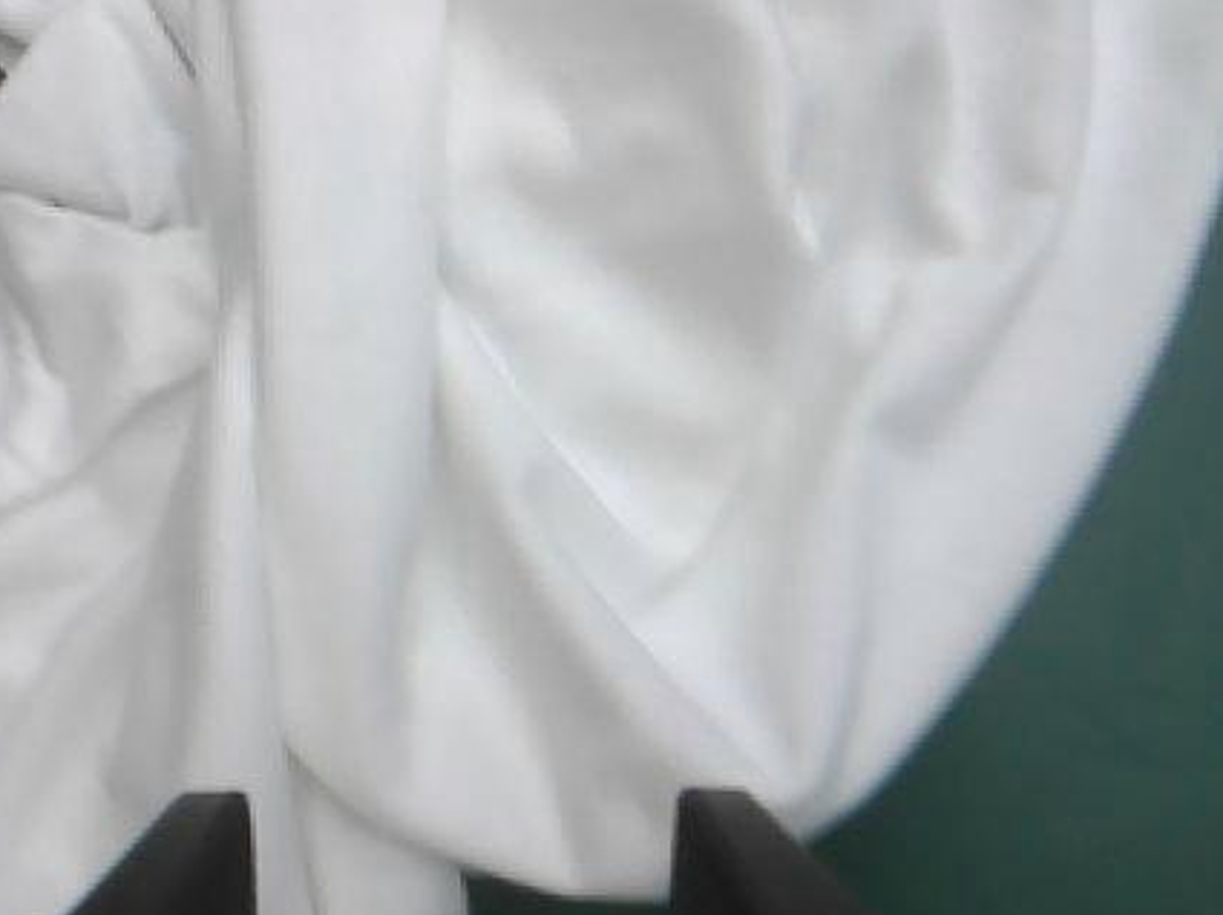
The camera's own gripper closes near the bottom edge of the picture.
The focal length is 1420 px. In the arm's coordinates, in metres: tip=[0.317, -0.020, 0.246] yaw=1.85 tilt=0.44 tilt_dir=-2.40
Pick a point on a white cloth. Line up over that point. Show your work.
White cloth: pixel (522, 363)
Where the gripper would land: (617, 723)
Gap right in the image ≈ -0.018 m
Gap up in the image ≈ 0.064 m
Image right, in the arm's axes = (cos(yaw), sin(yaw)) = (cos(1.85), sin(1.85)) = (-0.276, 0.961)
Image up, in the arm's axes = (-sin(yaw), cos(yaw)) = (-0.961, -0.276)
Move = gap right × image right + gap up × image up = -0.018 × (-0.276, 0.961) + 0.064 × (-0.961, -0.276) = (-0.057, -0.035) m
Target = tip + move = (0.317, -0.020) + (-0.057, -0.035) = (0.260, -0.055) m
Distance to move = √((-0.057)² + (-0.035)²) = 0.067 m
Lined up before the move (within 0.02 m)? 0.067 ≥ 0.02, so no
